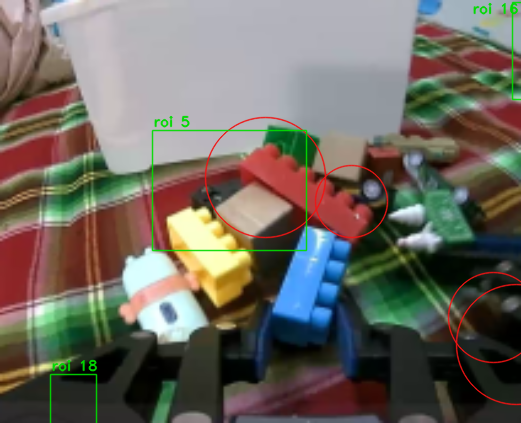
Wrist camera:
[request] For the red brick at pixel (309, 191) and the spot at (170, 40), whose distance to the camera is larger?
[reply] spot at (170, 40)
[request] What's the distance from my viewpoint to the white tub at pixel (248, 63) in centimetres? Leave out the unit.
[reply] 23.5
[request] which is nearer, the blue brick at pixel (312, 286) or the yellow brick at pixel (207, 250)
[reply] blue brick
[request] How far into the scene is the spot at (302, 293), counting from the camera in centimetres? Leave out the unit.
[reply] 14.3
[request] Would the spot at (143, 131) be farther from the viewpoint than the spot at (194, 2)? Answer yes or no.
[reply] Yes
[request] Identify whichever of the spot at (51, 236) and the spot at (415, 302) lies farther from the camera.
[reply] spot at (51, 236)
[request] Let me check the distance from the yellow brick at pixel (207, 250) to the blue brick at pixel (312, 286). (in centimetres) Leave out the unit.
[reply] 5.7
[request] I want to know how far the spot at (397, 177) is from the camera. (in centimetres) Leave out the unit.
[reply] 23.8
